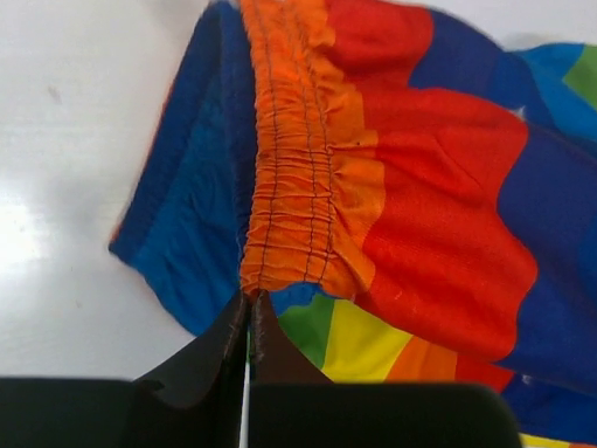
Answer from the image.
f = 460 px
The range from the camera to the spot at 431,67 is 25.3cm.
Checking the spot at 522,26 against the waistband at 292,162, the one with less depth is the waistband at 292,162.
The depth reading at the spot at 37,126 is 23.5cm.
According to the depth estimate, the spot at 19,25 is 23.1cm from the camera.
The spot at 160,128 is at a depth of 26.2cm.
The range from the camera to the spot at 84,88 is 24.5cm.
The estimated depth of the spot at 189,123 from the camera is 25.9cm.
